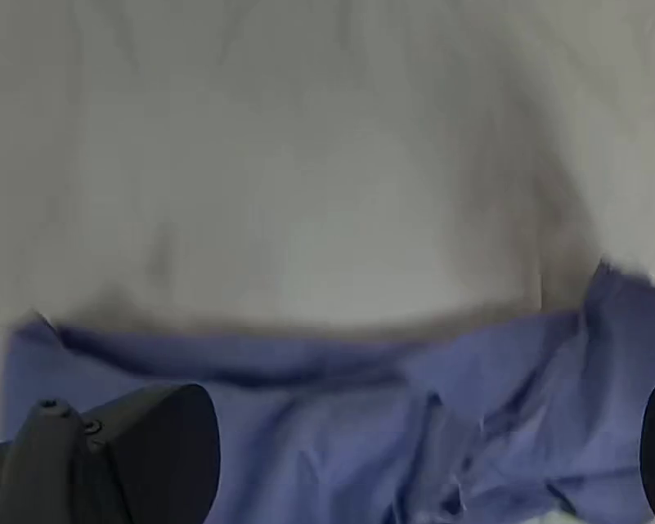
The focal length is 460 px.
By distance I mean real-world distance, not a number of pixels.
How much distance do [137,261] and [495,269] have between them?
0.662 feet

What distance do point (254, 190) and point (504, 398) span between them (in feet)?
0.571

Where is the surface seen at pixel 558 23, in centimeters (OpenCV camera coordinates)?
(22.4, -23.4, 37.4)

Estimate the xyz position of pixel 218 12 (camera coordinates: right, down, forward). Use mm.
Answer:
(-81, -164, 283)

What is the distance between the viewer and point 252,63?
276 mm

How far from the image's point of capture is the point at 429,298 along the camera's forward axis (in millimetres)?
256

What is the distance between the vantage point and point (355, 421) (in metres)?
0.206

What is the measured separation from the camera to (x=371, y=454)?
0.678 feet

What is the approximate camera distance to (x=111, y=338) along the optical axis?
0.205 metres

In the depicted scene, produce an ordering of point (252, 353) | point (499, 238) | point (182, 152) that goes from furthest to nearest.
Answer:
point (499, 238), point (182, 152), point (252, 353)

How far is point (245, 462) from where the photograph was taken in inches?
7.78

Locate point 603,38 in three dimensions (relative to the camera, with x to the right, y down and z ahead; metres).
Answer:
(0.288, -0.233, 0.389)

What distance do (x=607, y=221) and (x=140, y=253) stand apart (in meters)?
0.315

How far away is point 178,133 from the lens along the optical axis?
0.826ft

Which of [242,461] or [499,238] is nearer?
[242,461]

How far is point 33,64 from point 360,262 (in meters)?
0.236

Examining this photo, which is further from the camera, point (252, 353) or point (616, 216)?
point (616, 216)

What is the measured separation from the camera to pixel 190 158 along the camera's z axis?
0.819 feet

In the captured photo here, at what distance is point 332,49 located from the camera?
0.295 metres

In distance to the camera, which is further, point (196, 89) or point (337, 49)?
point (337, 49)

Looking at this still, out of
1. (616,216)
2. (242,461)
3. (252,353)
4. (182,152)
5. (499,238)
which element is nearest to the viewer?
(242,461)

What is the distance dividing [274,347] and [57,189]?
141mm

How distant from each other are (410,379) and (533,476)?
89mm
